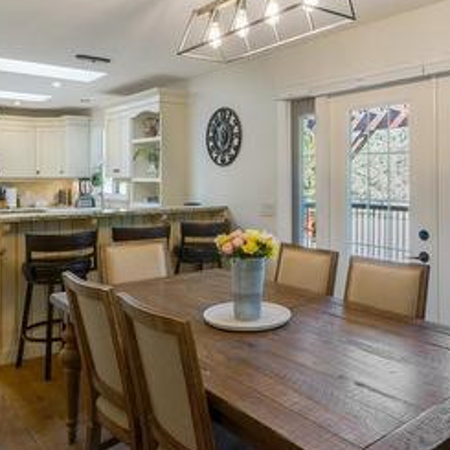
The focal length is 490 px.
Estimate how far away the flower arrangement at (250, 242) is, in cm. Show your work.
Edge pixels: (215, 243), (278, 243)
Actual span ~ 25.2 cm
Span in pixels = 278 - 215 = 63 px
Depth = focal length * actual span / span in pixels = 490 * 25.2 / 63 = 196.0 cm
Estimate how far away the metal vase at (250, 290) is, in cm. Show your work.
Edge pixels: (248, 257), (248, 322)
Actual span ~ 26.2 cm
Span in pixels = 322 - 257 = 65 px
Depth = focal length * actual span / span in pixels = 490 * 26.2 / 65 = 197.5 cm
